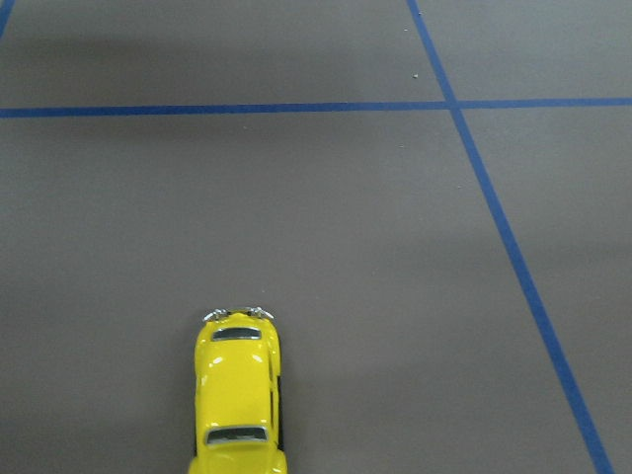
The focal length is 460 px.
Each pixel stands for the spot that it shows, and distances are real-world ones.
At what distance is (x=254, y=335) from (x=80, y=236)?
144mm

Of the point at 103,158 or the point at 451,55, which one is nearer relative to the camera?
the point at 103,158

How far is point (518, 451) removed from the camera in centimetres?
25.6

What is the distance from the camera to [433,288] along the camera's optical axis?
308 millimetres

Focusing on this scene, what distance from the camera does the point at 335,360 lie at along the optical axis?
27.5 centimetres

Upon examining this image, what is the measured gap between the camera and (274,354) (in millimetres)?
256

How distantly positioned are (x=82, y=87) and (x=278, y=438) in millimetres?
323

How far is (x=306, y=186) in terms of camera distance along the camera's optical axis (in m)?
0.346

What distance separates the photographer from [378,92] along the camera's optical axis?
0.412 meters

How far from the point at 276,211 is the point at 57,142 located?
17.8 cm

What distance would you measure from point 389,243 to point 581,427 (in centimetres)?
16.0

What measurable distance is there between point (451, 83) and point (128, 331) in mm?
349

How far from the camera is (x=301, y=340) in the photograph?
280 mm

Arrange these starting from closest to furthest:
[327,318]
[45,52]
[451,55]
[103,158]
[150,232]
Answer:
1. [327,318]
2. [150,232]
3. [103,158]
4. [45,52]
5. [451,55]

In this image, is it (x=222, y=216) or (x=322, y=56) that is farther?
(x=322, y=56)

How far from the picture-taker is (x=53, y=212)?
0.312 meters

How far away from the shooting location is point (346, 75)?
1.382 feet

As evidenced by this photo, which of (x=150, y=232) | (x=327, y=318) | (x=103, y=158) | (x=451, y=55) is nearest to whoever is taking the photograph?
(x=327, y=318)

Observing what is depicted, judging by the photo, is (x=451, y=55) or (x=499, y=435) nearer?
(x=499, y=435)

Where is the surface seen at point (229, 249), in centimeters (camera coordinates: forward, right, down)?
(31.0, -5.9, 1.0)

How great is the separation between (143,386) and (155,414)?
0.057ft

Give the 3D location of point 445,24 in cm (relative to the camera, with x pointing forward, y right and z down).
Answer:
(48.1, 13.7, -22.4)

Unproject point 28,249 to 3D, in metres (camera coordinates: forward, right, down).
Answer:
(0.296, -0.187, 0.009)
